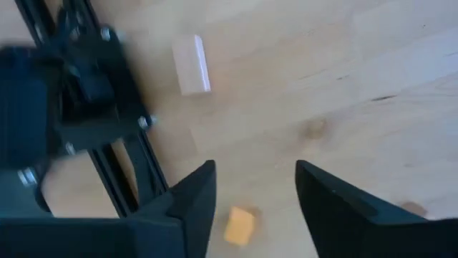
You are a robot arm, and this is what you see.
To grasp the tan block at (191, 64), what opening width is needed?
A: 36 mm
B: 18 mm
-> A
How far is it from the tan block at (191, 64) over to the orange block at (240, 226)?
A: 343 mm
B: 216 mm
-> B
